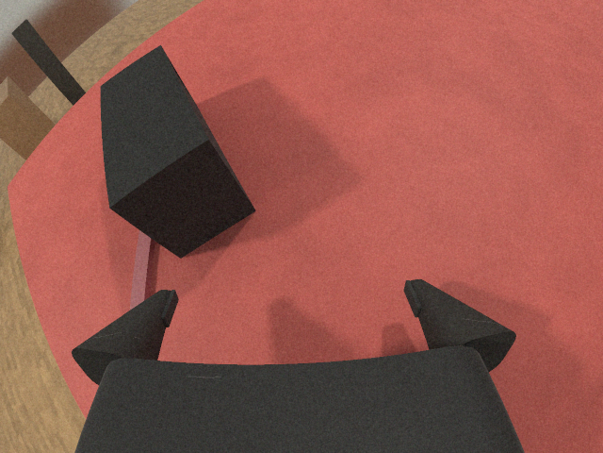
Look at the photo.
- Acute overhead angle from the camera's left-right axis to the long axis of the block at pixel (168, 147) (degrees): 60
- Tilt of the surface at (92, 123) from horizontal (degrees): 0
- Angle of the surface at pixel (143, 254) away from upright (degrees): 89
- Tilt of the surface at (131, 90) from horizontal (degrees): 0
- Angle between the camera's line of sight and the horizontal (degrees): 62
